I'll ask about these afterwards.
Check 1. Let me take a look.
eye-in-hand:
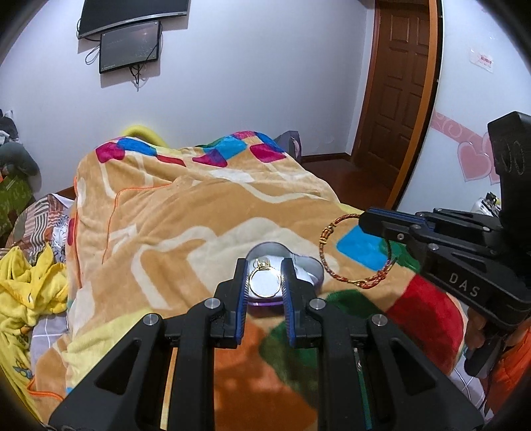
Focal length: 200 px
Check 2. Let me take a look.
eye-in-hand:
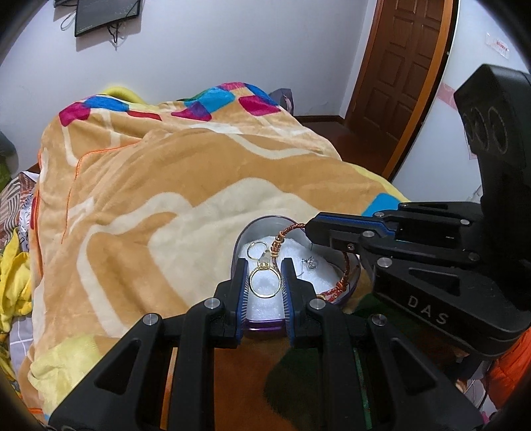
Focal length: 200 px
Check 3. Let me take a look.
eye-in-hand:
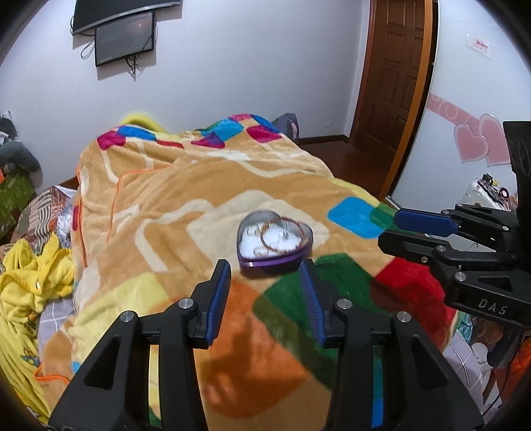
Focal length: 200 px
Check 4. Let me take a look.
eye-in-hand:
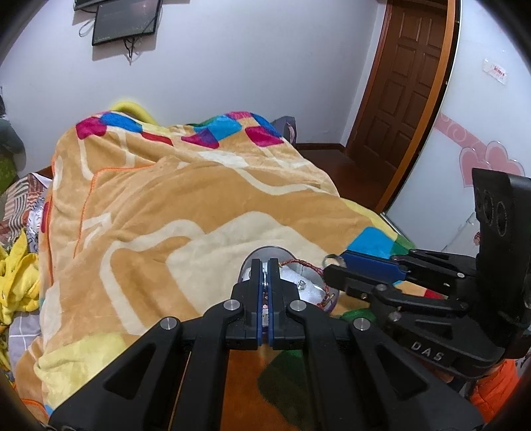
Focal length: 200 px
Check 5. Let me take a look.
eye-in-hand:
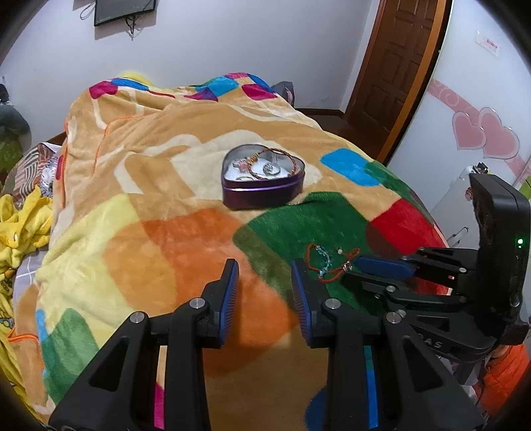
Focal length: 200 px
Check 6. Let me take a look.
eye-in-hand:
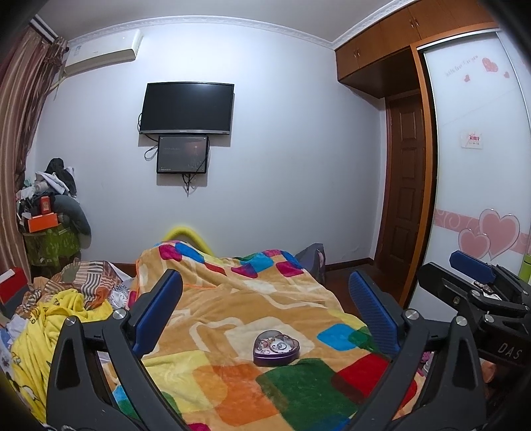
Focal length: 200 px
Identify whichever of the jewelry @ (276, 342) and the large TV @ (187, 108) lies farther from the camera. the large TV
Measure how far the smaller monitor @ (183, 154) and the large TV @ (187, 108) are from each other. 36.4 cm
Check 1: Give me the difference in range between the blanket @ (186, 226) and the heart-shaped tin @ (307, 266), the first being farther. 6.0 cm
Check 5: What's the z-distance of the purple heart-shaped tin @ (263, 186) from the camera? 20.5 cm
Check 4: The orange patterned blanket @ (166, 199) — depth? 25.2 cm
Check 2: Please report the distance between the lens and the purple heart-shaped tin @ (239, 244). 16.2 cm
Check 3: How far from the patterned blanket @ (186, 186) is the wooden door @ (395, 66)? 200.0 cm
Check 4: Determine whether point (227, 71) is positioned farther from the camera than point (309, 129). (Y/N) N
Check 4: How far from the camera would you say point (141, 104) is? 97.0 cm
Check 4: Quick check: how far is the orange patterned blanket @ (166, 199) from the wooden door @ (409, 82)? 198.0 cm
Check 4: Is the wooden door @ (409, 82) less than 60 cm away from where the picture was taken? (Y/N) N
